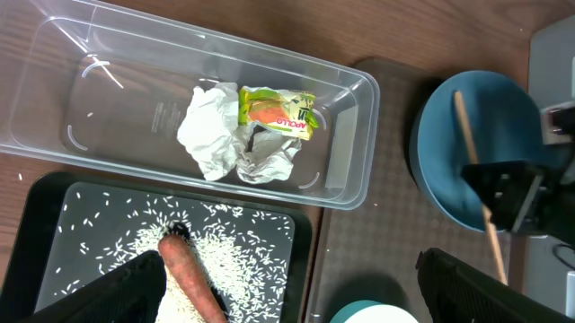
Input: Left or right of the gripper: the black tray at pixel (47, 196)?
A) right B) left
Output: B) left
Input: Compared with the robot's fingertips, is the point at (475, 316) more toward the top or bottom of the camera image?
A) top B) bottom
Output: B) bottom
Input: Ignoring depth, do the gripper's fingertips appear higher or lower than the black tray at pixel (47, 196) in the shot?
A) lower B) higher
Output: A) lower
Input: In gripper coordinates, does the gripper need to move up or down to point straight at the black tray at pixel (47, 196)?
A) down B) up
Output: A) down
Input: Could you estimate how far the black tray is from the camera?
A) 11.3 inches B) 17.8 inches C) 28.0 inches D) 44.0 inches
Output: A) 11.3 inches
